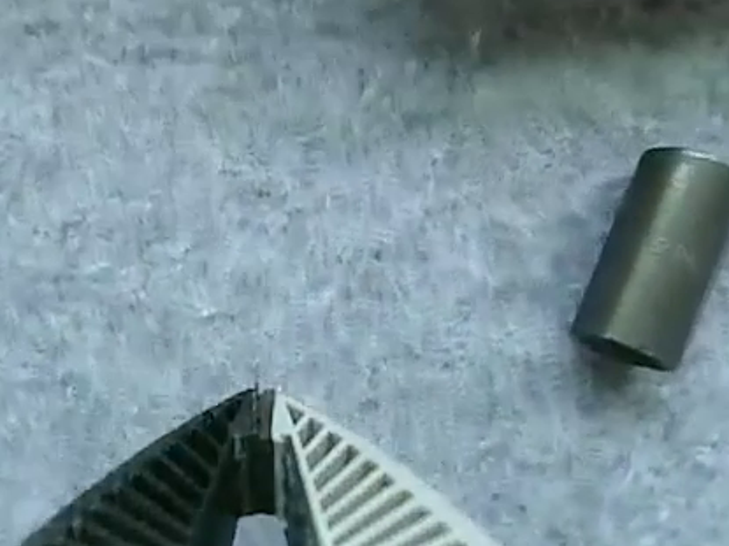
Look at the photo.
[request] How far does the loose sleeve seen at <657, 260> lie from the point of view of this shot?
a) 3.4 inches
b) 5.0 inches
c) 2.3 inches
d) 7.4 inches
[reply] b
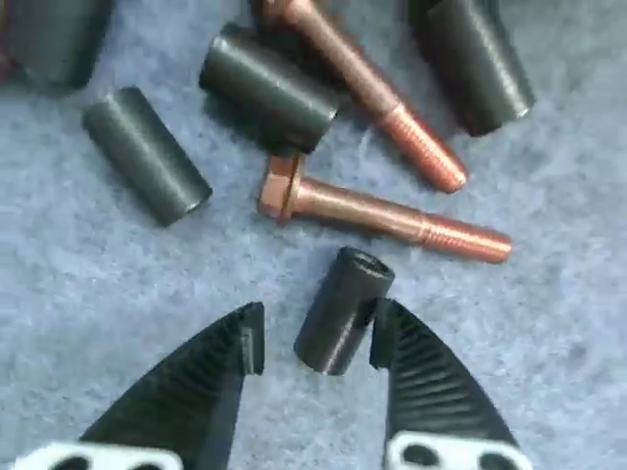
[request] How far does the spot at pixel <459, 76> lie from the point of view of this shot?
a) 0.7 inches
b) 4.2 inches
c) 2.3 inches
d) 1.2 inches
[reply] b
